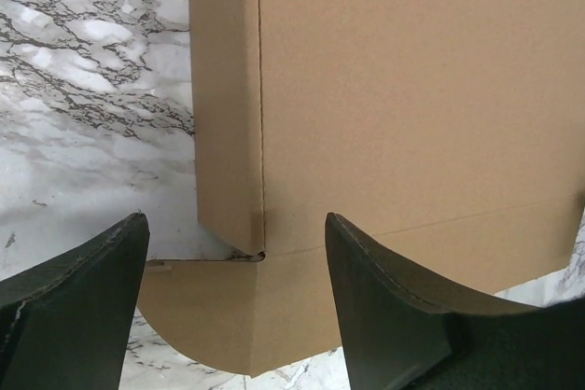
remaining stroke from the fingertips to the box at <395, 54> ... 3.0 in.
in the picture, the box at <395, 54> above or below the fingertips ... Above.
